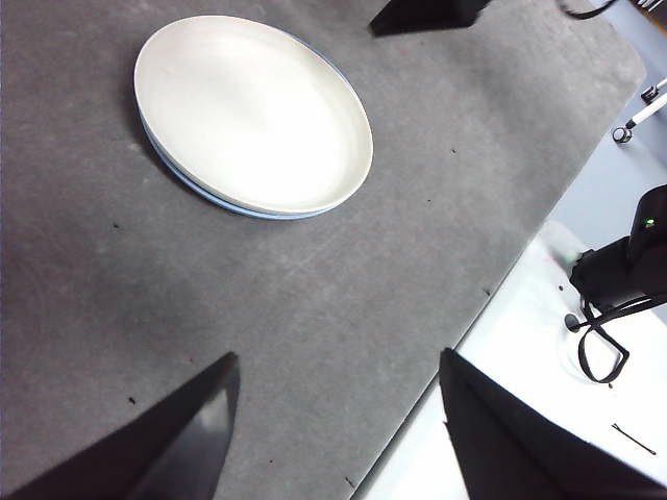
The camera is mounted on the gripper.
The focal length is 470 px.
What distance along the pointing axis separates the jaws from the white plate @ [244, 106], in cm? Estimated 34 cm.
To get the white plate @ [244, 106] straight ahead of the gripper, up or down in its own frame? Go up.
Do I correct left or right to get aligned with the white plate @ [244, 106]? Left.
